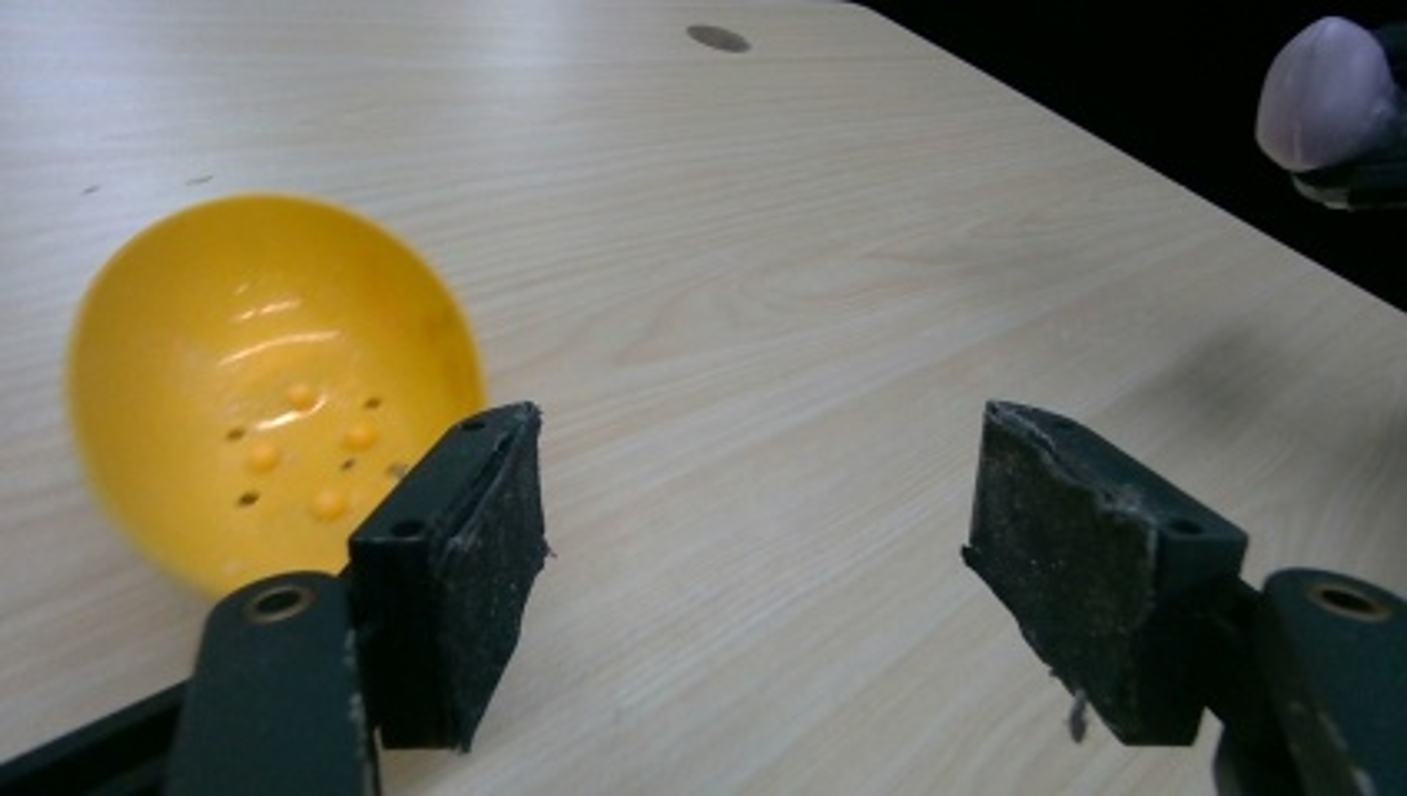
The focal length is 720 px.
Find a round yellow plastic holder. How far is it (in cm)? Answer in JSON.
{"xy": [277, 376], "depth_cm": 18.0}
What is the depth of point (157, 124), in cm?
29.5
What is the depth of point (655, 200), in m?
0.35
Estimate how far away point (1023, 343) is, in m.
0.34
